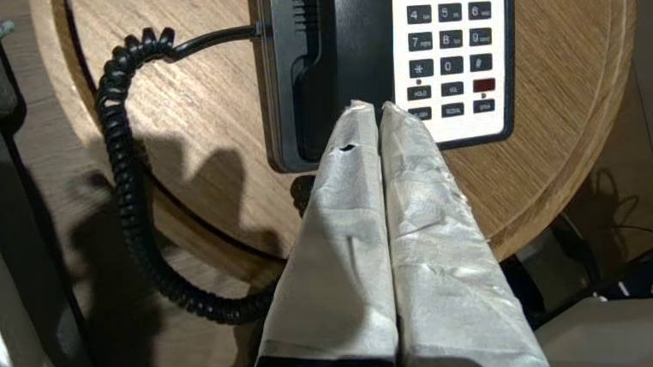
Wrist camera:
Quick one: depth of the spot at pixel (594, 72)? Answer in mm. About 404 mm.
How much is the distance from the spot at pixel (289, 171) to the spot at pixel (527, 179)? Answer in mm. About 178 mm, straight-line.
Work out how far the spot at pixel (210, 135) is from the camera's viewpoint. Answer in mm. Somewhere near 329 mm.
